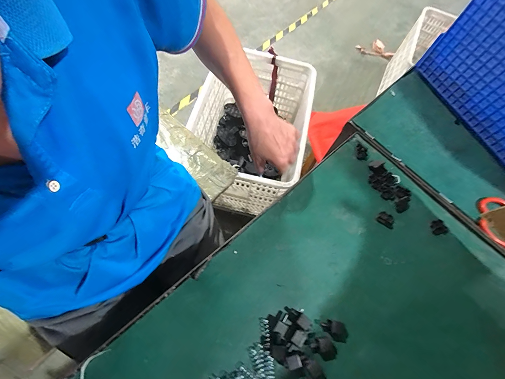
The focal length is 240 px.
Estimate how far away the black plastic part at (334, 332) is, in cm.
38.8
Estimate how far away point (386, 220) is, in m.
0.479
